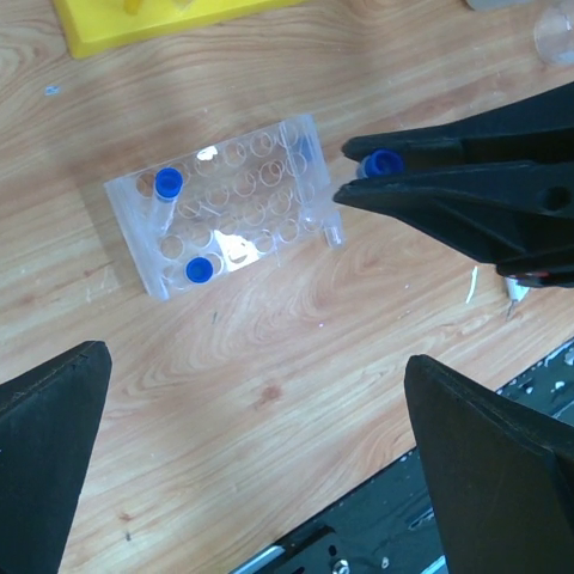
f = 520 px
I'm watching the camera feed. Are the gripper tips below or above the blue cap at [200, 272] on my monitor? In the image, the gripper tips are below the blue cap at [200, 272].
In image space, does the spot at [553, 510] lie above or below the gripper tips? In the 2D image, the spot at [553, 510] is below the gripper tips.
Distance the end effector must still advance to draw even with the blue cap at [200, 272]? About 3.7 in.
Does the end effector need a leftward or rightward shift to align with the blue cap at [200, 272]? That's left.
